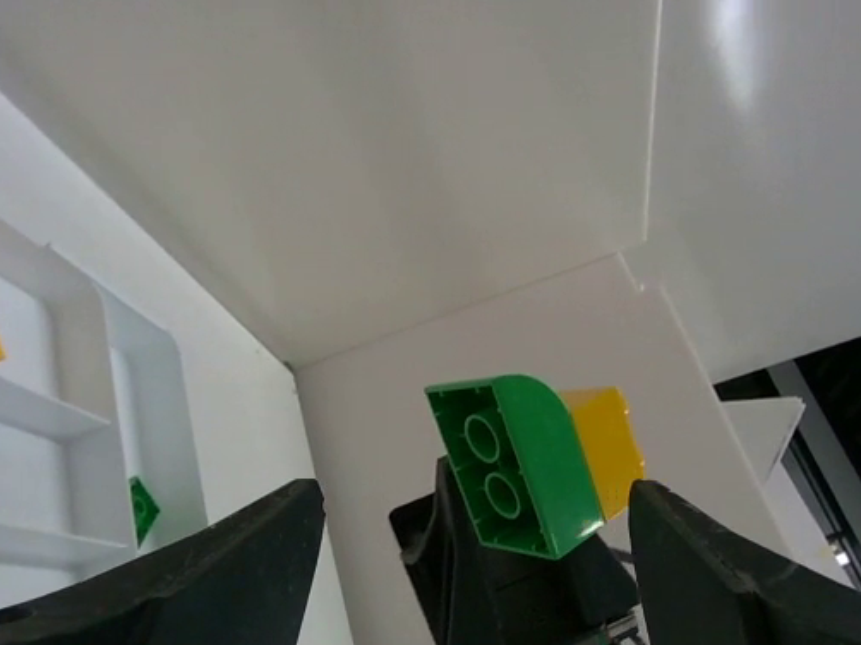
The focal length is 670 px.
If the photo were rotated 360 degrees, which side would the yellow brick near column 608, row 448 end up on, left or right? right
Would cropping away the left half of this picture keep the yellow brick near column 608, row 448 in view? yes
